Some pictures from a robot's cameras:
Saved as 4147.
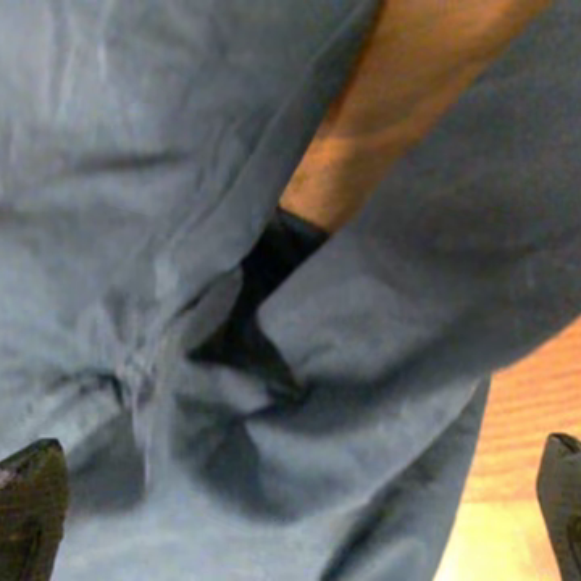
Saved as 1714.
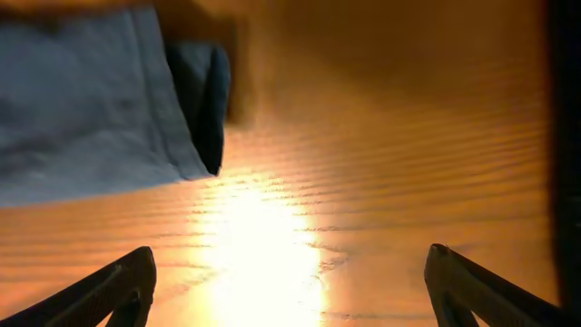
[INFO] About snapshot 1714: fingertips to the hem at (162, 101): 12 centimetres
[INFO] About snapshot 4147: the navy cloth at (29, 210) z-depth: 26 centimetres
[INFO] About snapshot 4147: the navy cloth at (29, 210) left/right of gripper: Left
